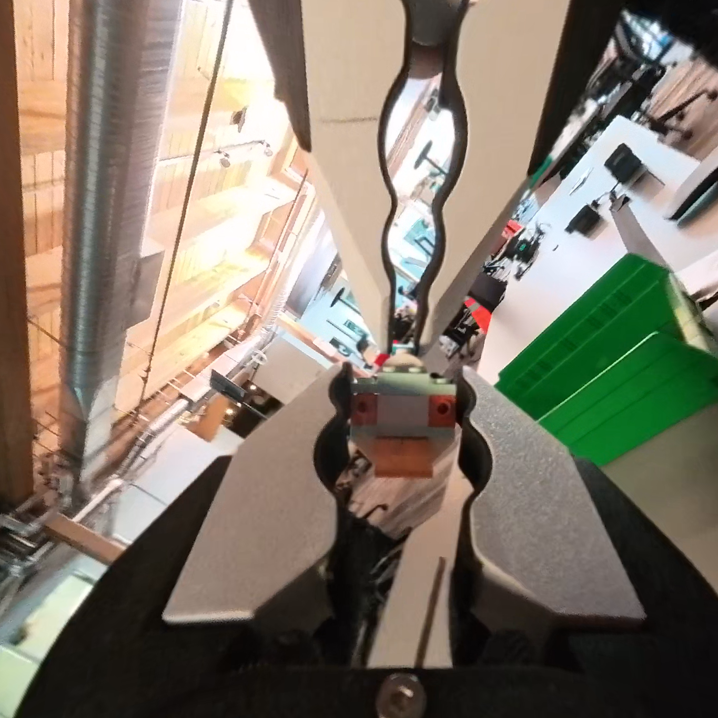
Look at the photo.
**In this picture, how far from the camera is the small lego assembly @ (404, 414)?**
125 mm

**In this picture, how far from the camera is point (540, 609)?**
57 mm

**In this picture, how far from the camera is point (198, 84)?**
3948 mm

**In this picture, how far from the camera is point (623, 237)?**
997 mm

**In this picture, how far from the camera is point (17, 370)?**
3258 mm

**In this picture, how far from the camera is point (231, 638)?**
58 mm

